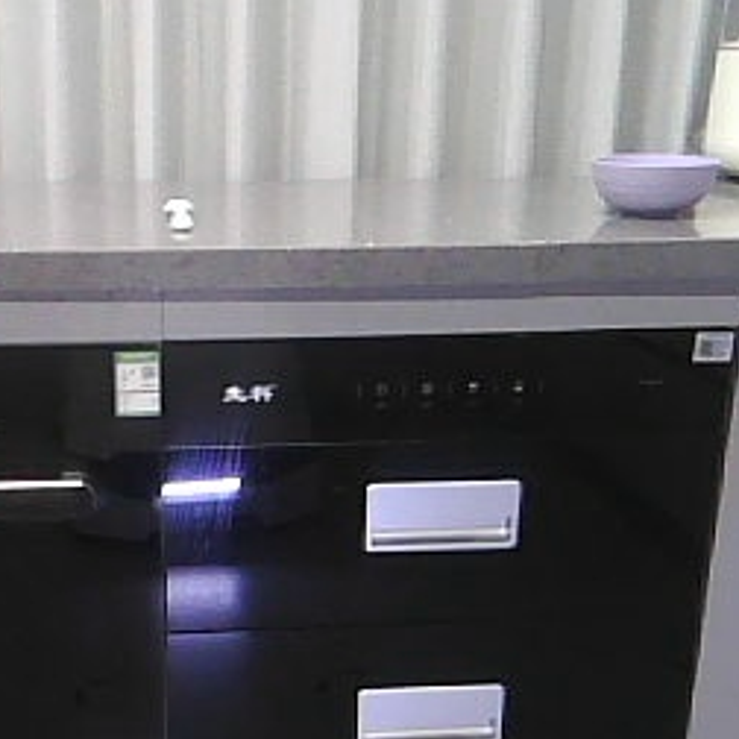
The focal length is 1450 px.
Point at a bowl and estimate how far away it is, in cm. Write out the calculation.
Location: (640, 183)
Endpoints: (596, 184), (711, 184)
Span in the image = 711 - 596 = 115 px
Real span ~ 11.8 cm
Distance from the camera = focal length * real span / span in the image = 1450 * 11.8 / 115 = 148.8 cm
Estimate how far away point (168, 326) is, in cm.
139.7
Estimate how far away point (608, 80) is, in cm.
201.5
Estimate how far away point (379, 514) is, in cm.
149.6
